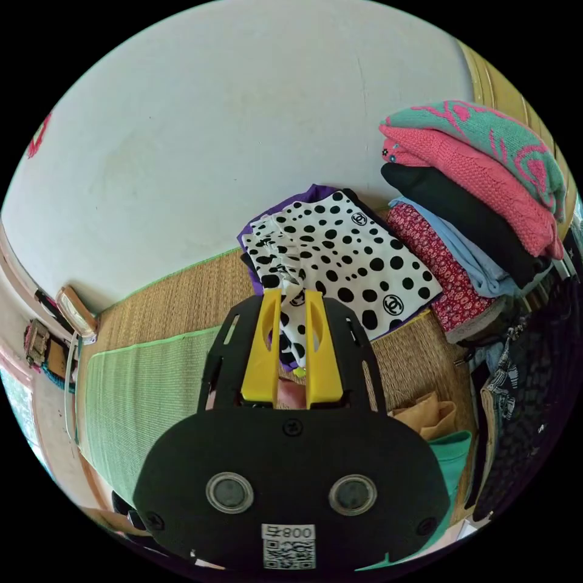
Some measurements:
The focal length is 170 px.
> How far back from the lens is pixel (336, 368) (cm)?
~6.9 centimeters
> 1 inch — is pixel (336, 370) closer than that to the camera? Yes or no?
no
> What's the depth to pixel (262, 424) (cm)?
~4.5 centimeters
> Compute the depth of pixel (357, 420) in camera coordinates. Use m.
~0.045 meters
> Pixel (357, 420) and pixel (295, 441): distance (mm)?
~22 millimeters
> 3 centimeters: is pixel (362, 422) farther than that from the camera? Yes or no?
yes
